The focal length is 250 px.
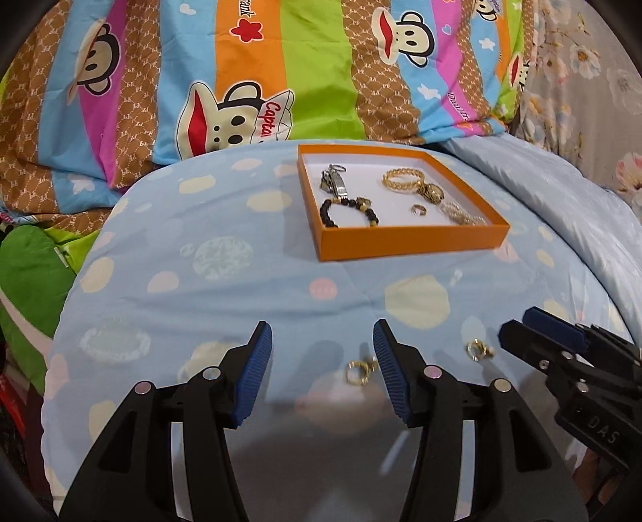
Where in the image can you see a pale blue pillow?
(562, 209)

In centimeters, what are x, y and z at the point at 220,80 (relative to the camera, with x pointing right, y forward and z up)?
(-16.9, 31.0, 30.3)

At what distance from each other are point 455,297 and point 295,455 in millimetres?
158

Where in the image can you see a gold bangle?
(403, 179)

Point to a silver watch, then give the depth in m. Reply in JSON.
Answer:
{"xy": [335, 183], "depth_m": 0.261}

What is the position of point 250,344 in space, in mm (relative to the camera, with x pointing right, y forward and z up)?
(-29, 96, -35)

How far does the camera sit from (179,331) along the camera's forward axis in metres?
0.14

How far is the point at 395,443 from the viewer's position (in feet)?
0.33

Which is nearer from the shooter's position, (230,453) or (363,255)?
(230,453)

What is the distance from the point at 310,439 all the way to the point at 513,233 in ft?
1.06

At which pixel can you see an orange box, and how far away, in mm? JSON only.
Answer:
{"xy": [409, 239], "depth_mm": 191}

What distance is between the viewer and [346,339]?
0.480 feet

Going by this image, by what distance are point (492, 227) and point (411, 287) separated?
11.4 cm

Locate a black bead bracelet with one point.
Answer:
(349, 211)

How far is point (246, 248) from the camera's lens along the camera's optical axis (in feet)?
0.65

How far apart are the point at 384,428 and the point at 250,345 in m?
0.08

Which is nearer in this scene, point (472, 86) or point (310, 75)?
point (310, 75)

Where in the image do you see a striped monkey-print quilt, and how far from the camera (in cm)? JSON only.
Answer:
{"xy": [281, 72], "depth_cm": 35.3}

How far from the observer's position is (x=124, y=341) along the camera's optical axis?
126 mm

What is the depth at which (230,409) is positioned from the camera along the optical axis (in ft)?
0.20

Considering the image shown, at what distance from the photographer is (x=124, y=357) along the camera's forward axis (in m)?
0.12

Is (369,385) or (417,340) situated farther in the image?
(417,340)

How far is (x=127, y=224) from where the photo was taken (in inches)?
8.64
